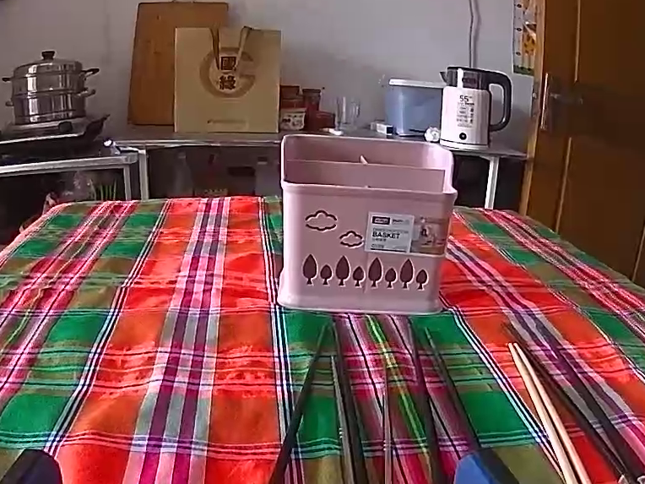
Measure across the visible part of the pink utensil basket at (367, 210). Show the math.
True size: about 13.8 cm
Edges: (284, 222), (448, 228)
Apparent size = sqrt((448 - 284)^2 + (228 - 222)^2) = 164 px
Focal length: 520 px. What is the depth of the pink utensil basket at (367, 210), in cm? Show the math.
Depth = focal length * true size / apparent size = 520 * 13.8 / 164 = 43.8 cm
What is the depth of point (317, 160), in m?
0.480
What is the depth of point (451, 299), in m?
0.465
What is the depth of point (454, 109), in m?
1.319
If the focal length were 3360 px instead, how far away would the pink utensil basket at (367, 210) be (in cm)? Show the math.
Depth = focal length * true size / apparent size = 3360 * 13.8 / 164 = 282.7 cm
